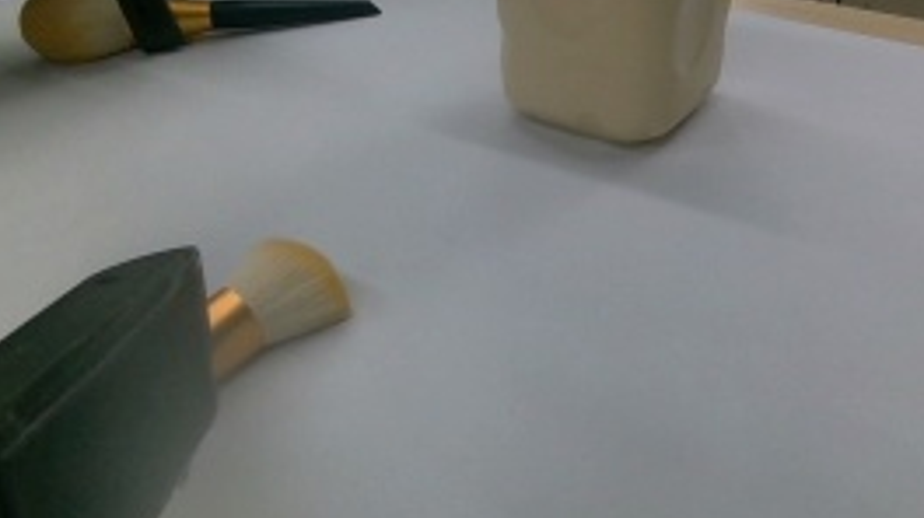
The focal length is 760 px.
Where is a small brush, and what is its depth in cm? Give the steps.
Pixel: (281, 299)
Edge pixels: (245, 262), (284, 340)
Apparent size = sqrt((284 - 245)^2 + (340 - 262)^2) = 87 px
Actual size: about 2.6 cm
Depth = focal length * actual size / apparent size = 760 * 2.6 / 87 = 22.7 cm
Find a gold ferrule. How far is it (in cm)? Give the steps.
Pixel: (239, 337)
Edge pixels: (234, 291), (239, 368)
Apparent size = sqrt((239 - 234)^2 + (368 - 291)^2) = 77 px
Actual size: about 2.2 cm
Depth = focal length * actual size / apparent size = 760 * 2.2 / 77 = 21.7 cm
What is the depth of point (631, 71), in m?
0.294
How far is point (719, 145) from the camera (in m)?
0.319
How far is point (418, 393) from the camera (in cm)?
21.3
